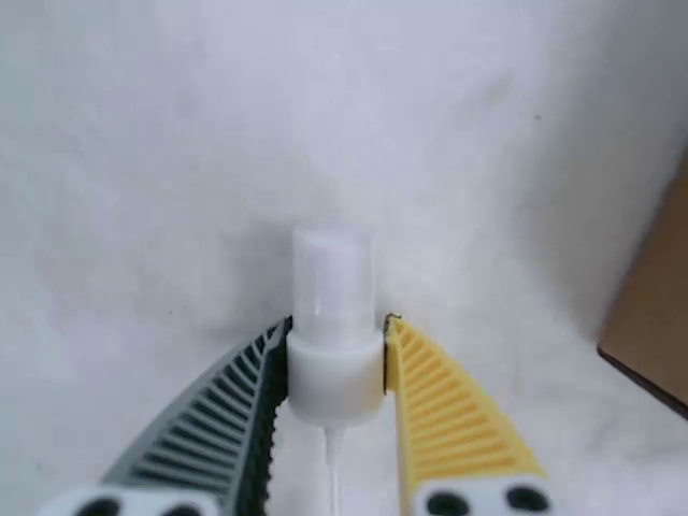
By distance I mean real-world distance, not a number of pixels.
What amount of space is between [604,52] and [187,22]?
9.8cm

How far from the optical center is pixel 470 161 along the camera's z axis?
12.2 cm

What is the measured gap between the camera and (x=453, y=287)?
13.0cm

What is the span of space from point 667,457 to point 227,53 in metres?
0.169

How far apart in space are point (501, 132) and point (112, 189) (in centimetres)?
9.6

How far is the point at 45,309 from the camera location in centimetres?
12.7

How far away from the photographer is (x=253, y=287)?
128 millimetres

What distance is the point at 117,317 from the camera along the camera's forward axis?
0.432 ft

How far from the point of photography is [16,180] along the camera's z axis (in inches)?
4.64

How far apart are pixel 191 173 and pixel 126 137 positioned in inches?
0.67

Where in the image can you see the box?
[659, 324]

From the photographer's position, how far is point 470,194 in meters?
0.124

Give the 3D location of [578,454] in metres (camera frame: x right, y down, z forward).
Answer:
(0.072, 0.059, 0.145)

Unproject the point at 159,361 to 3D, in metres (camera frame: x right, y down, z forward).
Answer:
(-0.047, 0.029, 0.133)

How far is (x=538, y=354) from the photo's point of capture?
136 mm
